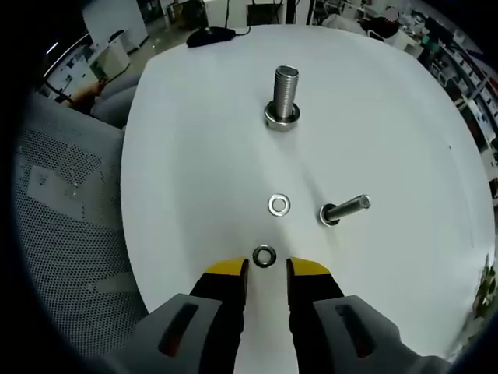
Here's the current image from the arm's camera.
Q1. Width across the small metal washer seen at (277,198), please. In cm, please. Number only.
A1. 1.8

